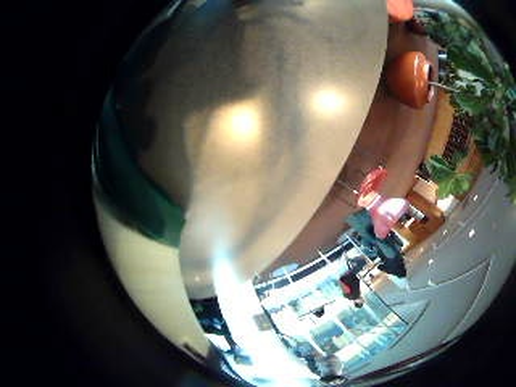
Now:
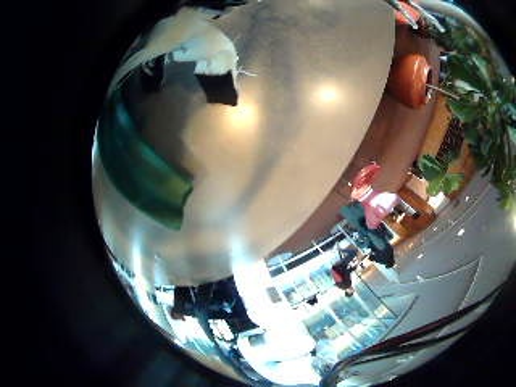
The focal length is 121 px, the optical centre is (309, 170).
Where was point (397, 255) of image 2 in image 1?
[407, 262]
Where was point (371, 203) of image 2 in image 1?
[379, 211]
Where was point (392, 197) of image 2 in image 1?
[400, 203]
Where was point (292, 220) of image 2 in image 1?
[254, 255]
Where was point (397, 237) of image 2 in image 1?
[407, 244]
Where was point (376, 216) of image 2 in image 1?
[385, 224]
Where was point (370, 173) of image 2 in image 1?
[376, 179]
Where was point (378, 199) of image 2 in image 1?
[386, 205]
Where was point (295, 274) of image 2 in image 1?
[301, 286]
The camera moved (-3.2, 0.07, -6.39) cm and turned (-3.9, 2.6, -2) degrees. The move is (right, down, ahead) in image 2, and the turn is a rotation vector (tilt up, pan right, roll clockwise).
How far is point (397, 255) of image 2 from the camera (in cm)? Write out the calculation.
In image 1: (407, 262)
Lens distortion: too large to triangulate
Depth by eye ≈ 394.3 cm
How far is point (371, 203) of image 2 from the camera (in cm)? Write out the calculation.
In image 1: (379, 211)
Lens distortion: too large to triangulate
Depth by eye ≈ 119.3 cm
